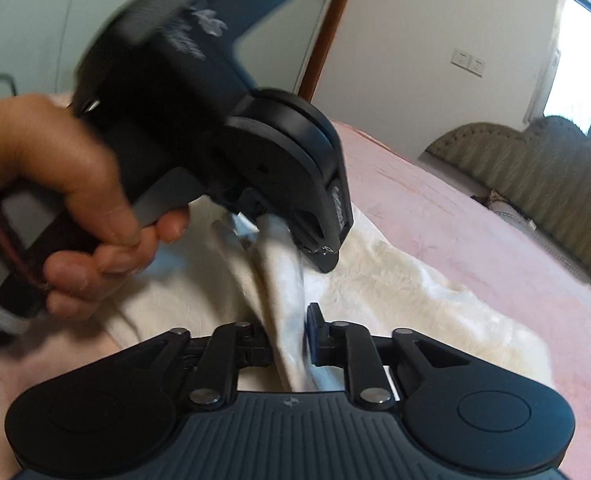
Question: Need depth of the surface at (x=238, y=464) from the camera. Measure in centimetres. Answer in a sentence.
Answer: From where the picture was taken, the surface at (x=238, y=464) is about 3.8 centimetres away.

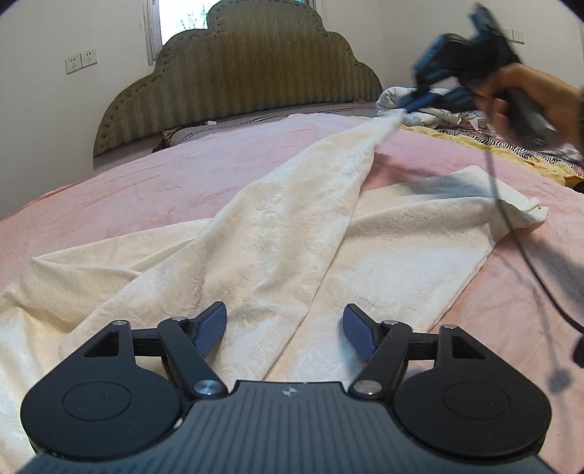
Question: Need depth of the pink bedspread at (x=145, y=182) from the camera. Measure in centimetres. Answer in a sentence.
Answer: From where the picture was taken, the pink bedspread at (x=145, y=182) is about 42.8 centimetres away.

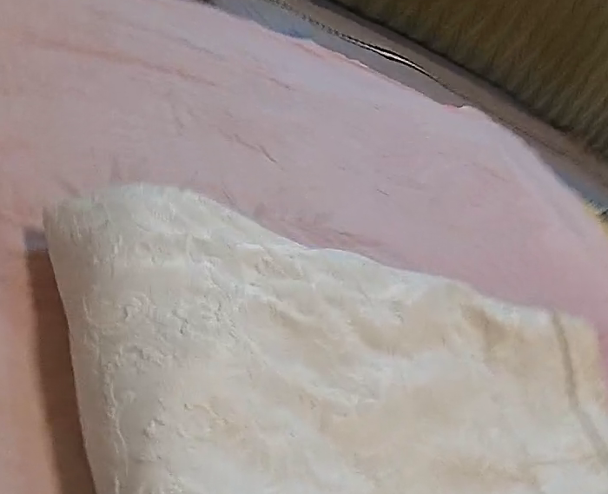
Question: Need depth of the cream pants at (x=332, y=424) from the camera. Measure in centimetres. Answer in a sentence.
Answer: From where the picture was taken, the cream pants at (x=332, y=424) is about 21.7 centimetres away.

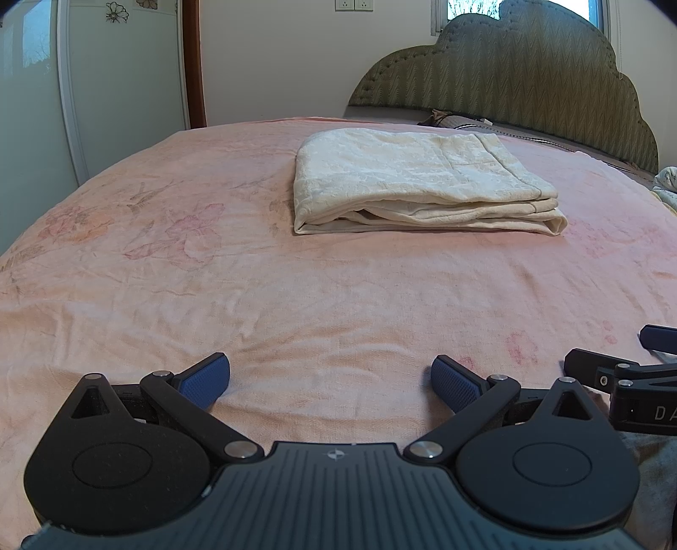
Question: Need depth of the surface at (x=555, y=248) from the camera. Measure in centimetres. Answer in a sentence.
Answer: From where the picture was taken, the surface at (x=555, y=248) is about 23.0 centimetres away.

